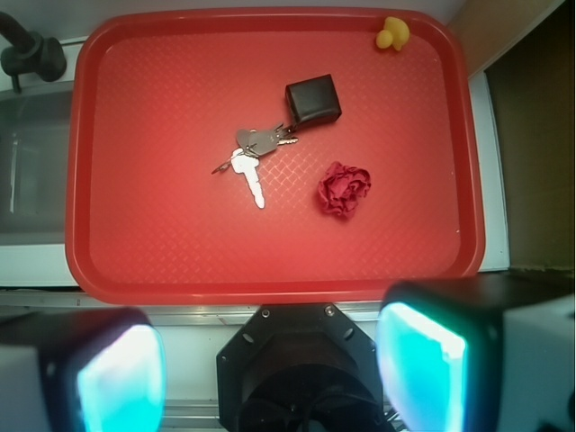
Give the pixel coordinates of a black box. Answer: x=314, y=100
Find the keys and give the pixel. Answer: x=252, y=161
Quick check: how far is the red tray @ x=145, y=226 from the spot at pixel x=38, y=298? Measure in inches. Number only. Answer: 5.4
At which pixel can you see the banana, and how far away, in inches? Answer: Not visible
